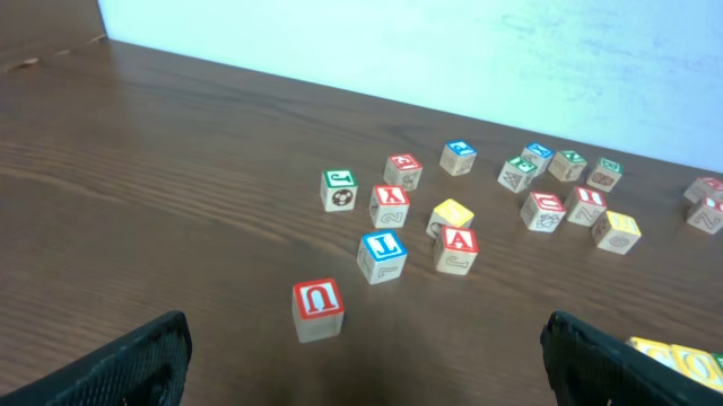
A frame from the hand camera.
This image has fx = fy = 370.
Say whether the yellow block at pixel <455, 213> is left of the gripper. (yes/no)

No

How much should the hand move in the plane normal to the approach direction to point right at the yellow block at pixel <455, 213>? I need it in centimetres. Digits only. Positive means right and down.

(8.8, 9.2)

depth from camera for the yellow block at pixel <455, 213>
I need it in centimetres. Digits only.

35.2

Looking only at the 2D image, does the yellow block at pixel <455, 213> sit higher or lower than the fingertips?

Higher

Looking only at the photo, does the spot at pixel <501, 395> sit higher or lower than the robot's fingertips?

Lower

